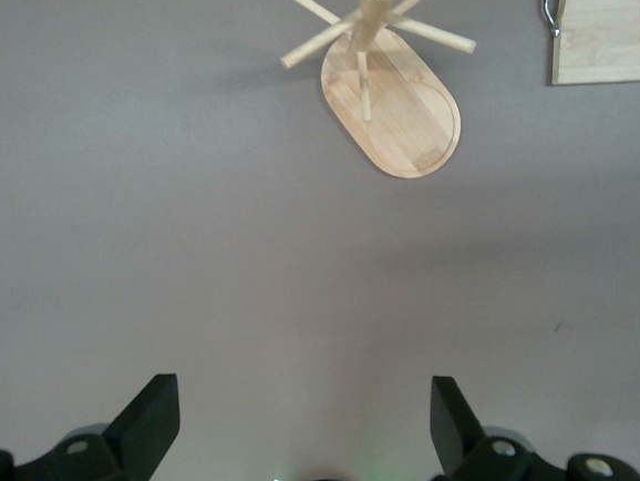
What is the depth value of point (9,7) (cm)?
56.5cm

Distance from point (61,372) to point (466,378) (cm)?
63.7cm

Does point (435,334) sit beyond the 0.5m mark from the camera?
yep

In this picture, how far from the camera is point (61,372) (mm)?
676mm

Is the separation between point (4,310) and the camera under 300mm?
nope

